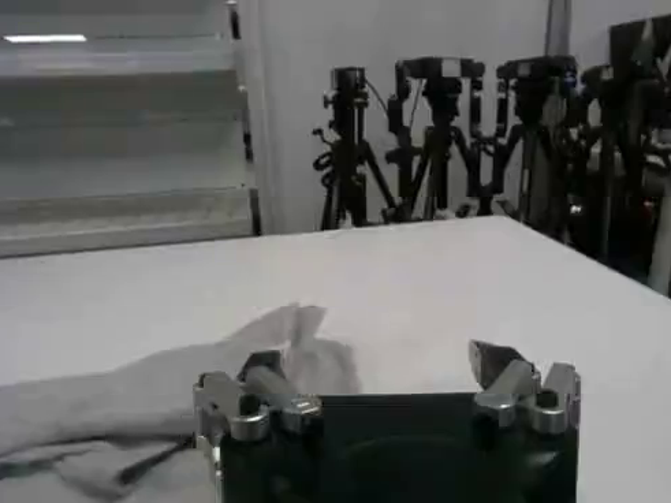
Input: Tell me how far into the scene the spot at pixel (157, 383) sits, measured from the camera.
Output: Roughly 0.35 meters.
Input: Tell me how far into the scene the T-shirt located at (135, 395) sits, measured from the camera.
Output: Roughly 0.33 meters.
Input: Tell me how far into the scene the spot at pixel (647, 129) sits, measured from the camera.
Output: Roughly 1.16 meters.
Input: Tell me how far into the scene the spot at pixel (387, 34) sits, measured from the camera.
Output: Roughly 1.53 meters.
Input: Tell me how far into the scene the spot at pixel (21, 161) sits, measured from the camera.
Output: Roughly 1.35 meters.
